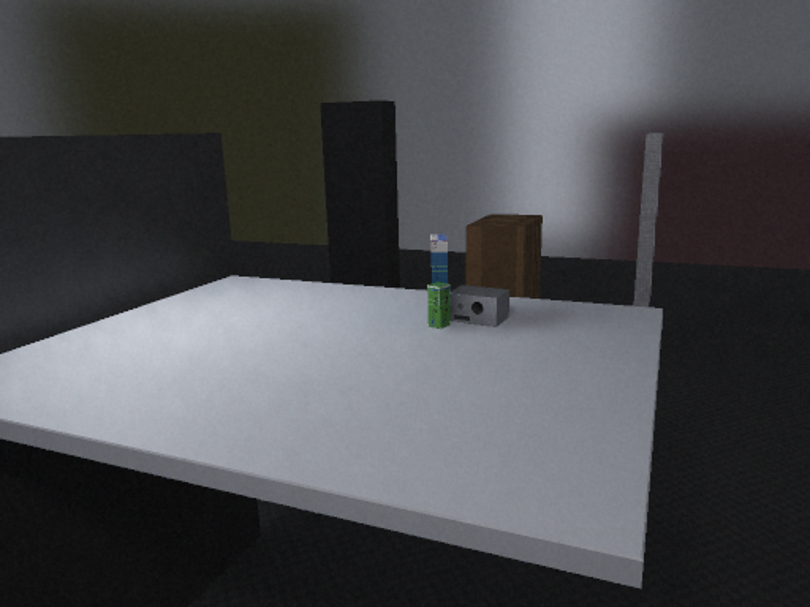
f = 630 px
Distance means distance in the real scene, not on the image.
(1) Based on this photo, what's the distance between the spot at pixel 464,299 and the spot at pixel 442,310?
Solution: 5.3 cm
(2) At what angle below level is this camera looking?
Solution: 15 deg
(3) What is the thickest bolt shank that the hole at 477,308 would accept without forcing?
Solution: 2.4 cm
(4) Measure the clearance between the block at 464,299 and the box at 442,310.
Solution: 1.9 cm
